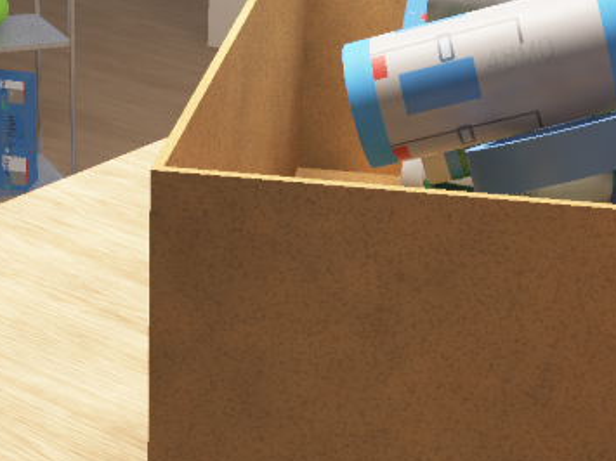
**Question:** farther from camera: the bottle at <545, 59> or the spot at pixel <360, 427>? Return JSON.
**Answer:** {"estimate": "bottle at <545, 59>"}

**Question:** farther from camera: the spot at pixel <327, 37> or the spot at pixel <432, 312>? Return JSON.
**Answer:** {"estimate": "spot at pixel <327, 37>"}

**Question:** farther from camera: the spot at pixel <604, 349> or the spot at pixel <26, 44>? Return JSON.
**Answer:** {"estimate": "spot at pixel <26, 44>"}

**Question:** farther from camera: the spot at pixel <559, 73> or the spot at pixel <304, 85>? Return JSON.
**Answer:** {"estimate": "spot at pixel <304, 85>"}

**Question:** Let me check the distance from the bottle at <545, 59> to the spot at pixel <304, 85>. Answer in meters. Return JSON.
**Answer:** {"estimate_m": 0.430}

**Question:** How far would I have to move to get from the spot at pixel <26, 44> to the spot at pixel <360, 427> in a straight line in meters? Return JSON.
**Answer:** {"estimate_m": 2.160}

